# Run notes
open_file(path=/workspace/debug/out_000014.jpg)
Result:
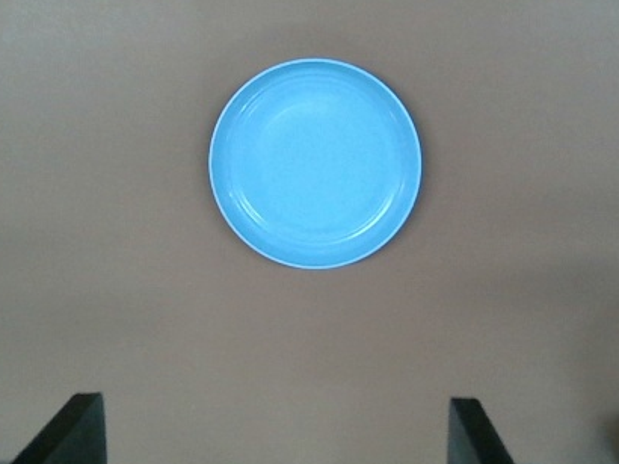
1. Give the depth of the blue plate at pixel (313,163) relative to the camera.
57.0 centimeters
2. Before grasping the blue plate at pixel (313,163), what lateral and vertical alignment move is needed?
0.7 centimeters to the right and 4.6 centimeters up
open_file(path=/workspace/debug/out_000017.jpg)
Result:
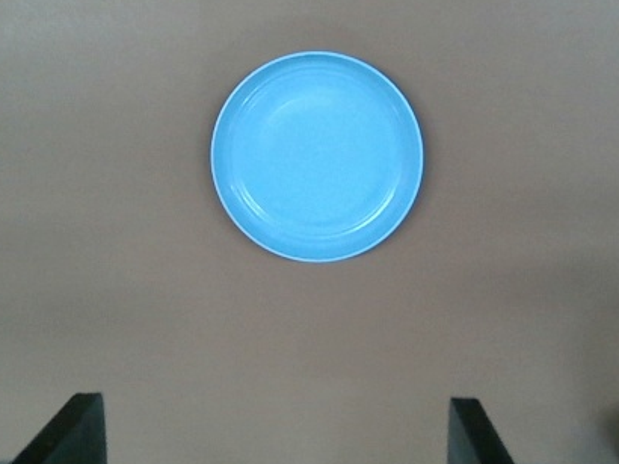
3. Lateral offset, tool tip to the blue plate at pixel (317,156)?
1.2 centimeters to the right
